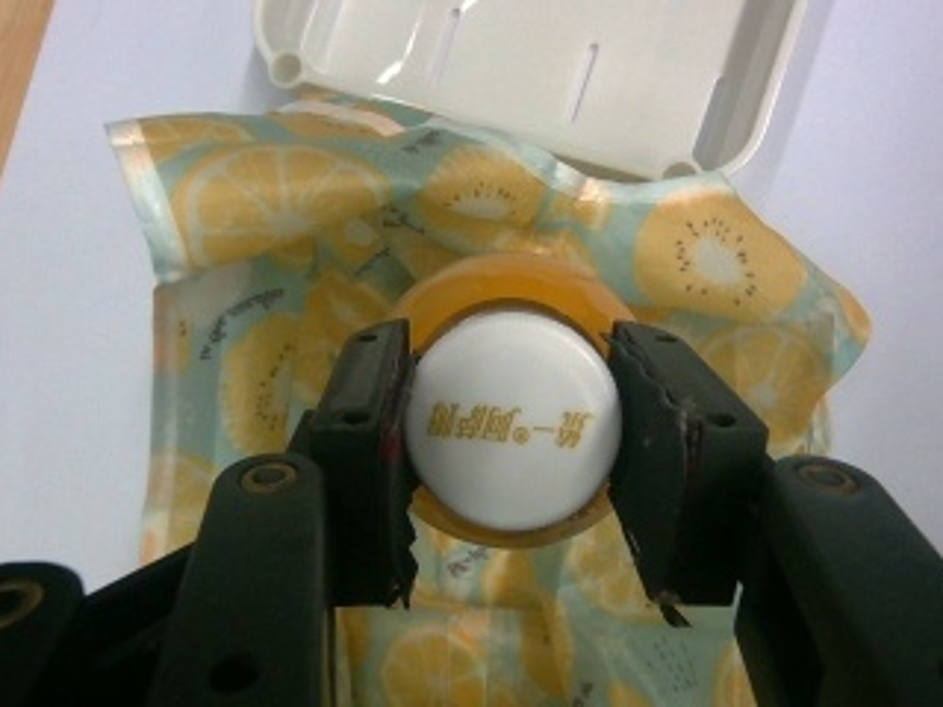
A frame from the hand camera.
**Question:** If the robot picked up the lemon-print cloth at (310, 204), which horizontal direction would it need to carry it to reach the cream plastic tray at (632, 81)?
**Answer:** Right.

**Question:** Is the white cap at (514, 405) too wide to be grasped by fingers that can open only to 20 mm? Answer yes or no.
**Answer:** Yes.

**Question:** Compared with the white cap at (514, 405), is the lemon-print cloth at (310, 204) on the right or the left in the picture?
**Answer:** Left.

